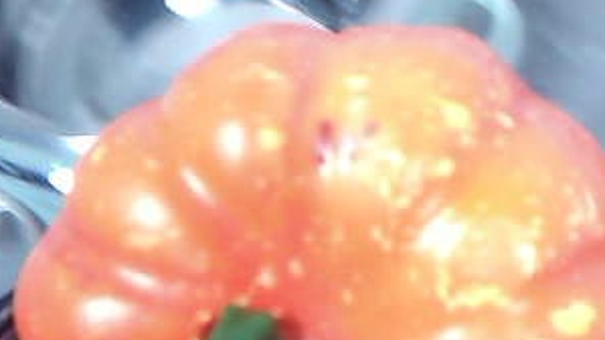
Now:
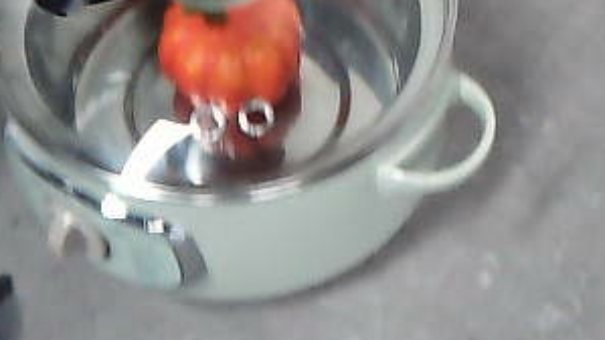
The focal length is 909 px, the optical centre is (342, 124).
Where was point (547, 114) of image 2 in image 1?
[593, 45]
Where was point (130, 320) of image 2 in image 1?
hidden
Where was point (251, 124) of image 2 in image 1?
hidden
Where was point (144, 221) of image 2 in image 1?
hidden
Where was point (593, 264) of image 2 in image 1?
out of view
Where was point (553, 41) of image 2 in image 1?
out of view
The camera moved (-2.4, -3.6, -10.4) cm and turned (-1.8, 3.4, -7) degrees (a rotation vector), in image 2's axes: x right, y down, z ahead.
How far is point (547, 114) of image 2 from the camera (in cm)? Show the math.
In image 1: (593, 45)
Lens distortion: small
Without the rotation = (593, 45) rotated by (1.8, -3.4, 7) degrees = (546, 45)
Shift in y = 45 - 114 = -69 px
Pixels from centre = 45 - 124 = -79 px
Depth = (focal length * move down - pixels from centre * move ahead) / shift = (909 * (-3.6) - (-79) * (-10.4)) / (-69) = (-3272.4 - 821.6) / (-69) = -4094 / (-69) = 59.3 cm
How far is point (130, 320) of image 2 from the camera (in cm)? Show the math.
In image 1: hidden, so can't triangulate
Depth by eye: about 51.5 cm
